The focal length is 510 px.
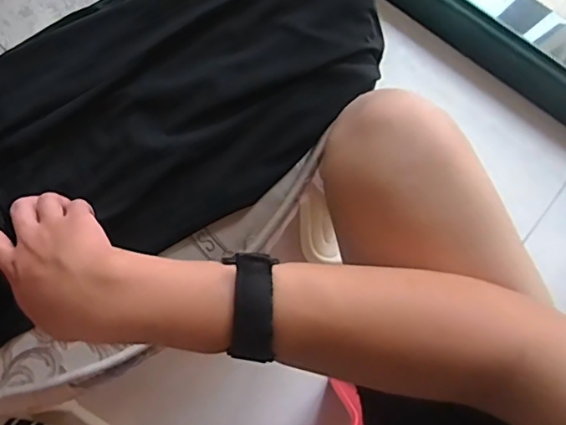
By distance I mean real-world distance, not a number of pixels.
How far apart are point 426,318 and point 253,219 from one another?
22.3 centimetres

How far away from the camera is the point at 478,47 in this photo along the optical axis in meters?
0.983

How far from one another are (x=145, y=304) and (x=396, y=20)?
2.807 ft

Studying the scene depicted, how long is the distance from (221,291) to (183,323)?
29 millimetres

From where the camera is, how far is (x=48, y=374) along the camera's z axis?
437 mm

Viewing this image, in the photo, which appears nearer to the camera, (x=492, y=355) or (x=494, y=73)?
(x=492, y=355)

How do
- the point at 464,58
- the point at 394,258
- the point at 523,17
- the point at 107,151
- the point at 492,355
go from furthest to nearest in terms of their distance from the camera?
the point at 523,17, the point at 464,58, the point at 107,151, the point at 394,258, the point at 492,355

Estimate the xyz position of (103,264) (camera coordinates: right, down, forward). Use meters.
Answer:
(-0.107, 0.031, 0.295)

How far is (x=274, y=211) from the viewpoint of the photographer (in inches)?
19.47

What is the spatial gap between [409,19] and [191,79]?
66.4 centimetres

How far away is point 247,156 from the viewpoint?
0.473 metres

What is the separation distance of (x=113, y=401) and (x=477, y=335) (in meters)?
0.652

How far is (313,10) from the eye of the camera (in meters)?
0.506

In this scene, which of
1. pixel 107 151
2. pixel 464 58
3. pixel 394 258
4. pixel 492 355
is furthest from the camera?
pixel 464 58

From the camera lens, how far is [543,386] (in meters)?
0.267

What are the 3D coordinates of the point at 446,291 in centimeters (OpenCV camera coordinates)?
(8.7, 4.3, 30.9)

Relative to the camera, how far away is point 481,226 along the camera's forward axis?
1.149ft

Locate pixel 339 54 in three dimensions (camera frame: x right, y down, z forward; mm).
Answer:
(52, -153, 503)

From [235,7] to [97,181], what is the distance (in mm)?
212

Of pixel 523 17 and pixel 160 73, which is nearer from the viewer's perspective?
pixel 160 73

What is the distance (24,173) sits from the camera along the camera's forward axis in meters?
0.419

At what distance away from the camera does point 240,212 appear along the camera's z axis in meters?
0.479
